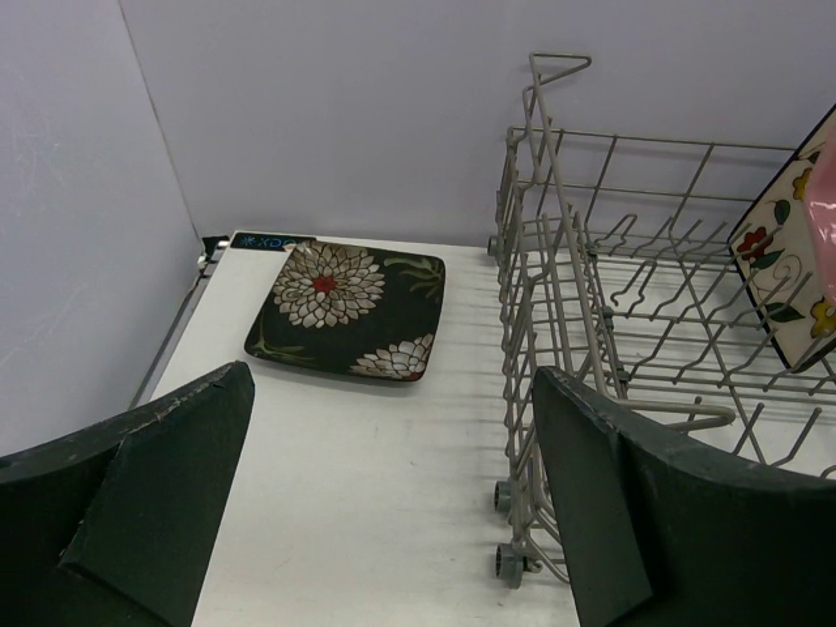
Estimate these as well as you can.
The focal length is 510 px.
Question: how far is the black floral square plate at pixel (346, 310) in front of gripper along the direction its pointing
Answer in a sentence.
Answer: The approach depth from the fingertips to the black floral square plate at pixel (346, 310) is about 0.296 m.

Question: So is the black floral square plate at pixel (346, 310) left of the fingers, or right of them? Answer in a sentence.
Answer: The black floral square plate at pixel (346, 310) lies to the gripper's left.

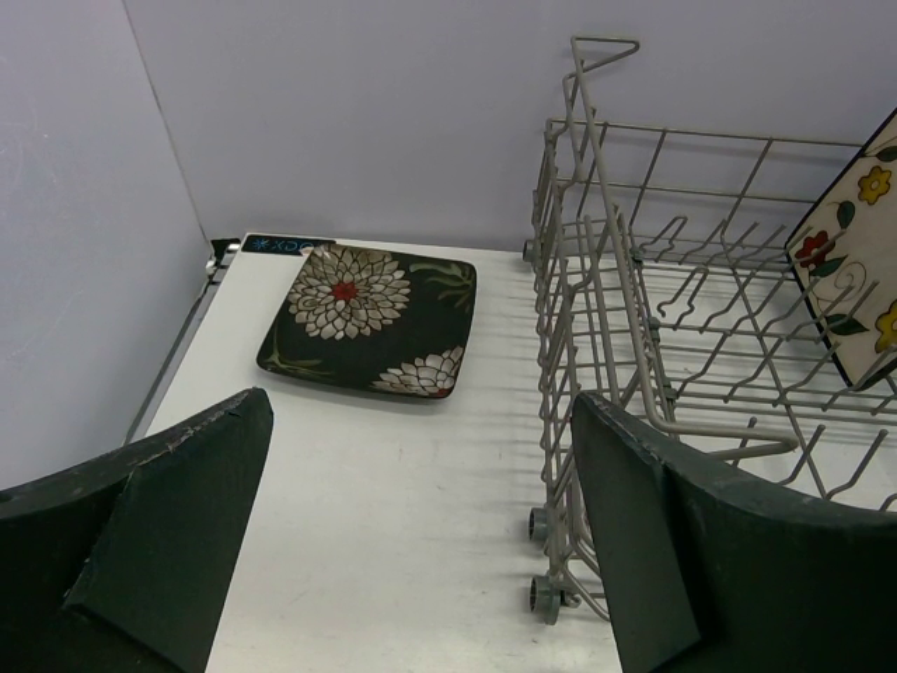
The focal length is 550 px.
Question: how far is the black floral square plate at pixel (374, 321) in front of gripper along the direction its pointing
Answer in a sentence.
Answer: The approach depth from the fingertips to the black floral square plate at pixel (374, 321) is about 0.297 m.

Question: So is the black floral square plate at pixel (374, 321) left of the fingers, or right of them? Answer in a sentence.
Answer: The black floral square plate at pixel (374, 321) lies to the gripper's left.

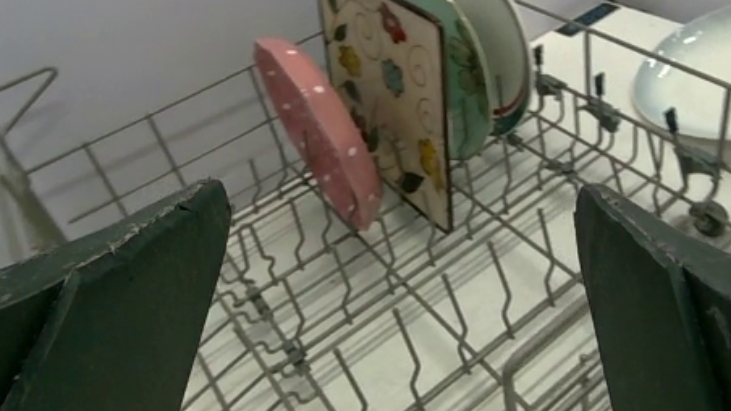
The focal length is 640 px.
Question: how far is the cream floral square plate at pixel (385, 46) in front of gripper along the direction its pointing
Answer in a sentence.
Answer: The approach depth from the fingertips to the cream floral square plate at pixel (385, 46) is about 0.324 m.

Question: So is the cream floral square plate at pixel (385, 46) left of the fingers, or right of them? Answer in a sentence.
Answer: The cream floral square plate at pixel (385, 46) lies to the gripper's left.

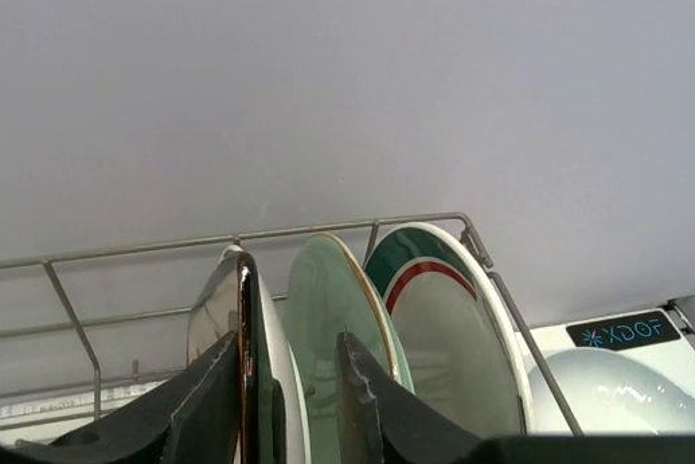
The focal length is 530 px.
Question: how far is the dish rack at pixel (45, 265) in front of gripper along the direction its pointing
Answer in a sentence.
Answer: The approach depth from the fingertips to the dish rack is about 0.116 m.

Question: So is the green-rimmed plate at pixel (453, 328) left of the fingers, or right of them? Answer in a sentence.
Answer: The green-rimmed plate at pixel (453, 328) lies to the gripper's right.

